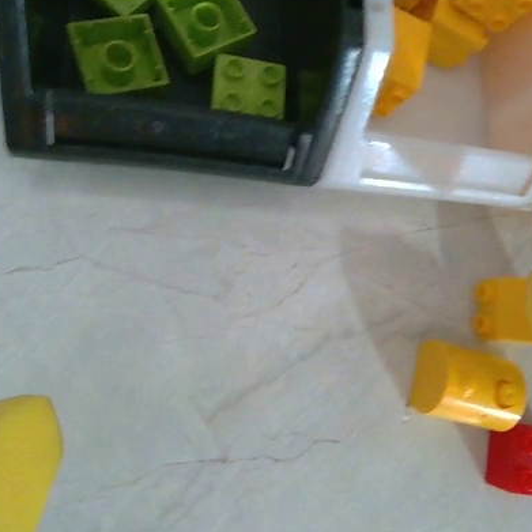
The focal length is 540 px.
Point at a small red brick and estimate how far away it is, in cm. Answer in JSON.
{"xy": [527, 459], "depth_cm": 24.9}
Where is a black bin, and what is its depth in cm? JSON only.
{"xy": [166, 138], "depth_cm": 20.4}
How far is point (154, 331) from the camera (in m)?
0.22
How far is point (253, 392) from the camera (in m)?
0.23
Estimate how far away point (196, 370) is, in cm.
22.6
